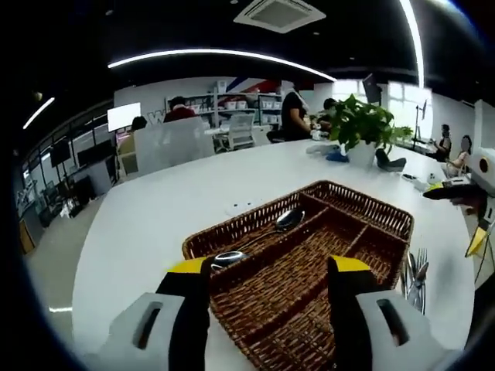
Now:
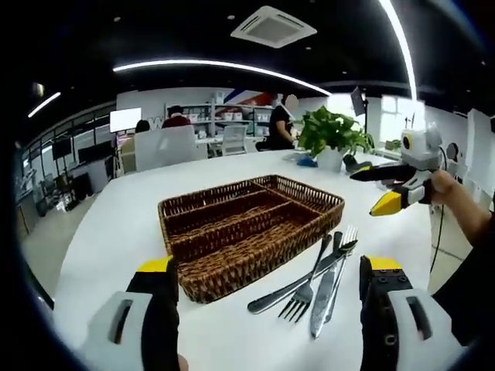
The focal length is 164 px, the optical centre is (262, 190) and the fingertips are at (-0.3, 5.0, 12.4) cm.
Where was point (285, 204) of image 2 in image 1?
[362, 230]
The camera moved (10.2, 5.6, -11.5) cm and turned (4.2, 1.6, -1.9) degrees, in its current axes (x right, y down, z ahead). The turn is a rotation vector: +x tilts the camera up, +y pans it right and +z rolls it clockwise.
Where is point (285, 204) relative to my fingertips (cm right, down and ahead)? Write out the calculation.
Match in image 1: (362, 230)
Lens distortion: too large to triangulate
Estimated depth ≈ 32.5 cm
Right of the camera ≈ 4.4 cm
Down from the camera ≈ 2.7 cm
Offset = (right, down, depth) − fingertips = (4.4, 2.7, 32.5) − (-0.3, 5.0, 12.4) = (4.7, -2.3, 20.1) cm
Between the fingers? no
